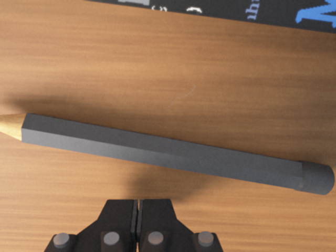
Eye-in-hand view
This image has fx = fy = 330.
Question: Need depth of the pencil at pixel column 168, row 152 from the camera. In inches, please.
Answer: Approximately 4 inches.

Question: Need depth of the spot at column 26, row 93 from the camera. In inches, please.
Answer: Approximately 4 inches.

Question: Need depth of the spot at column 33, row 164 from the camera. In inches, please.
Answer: Approximately 5 inches.

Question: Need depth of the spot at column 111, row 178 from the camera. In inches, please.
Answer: Approximately 5 inches.

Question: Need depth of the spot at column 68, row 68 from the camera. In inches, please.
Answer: Approximately 4 inches.

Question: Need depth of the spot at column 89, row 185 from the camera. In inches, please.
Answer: Approximately 5 inches.

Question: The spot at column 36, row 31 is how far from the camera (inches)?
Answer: Roughly 4 inches.

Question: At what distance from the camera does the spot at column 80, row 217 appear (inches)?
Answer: It's 5 inches away.

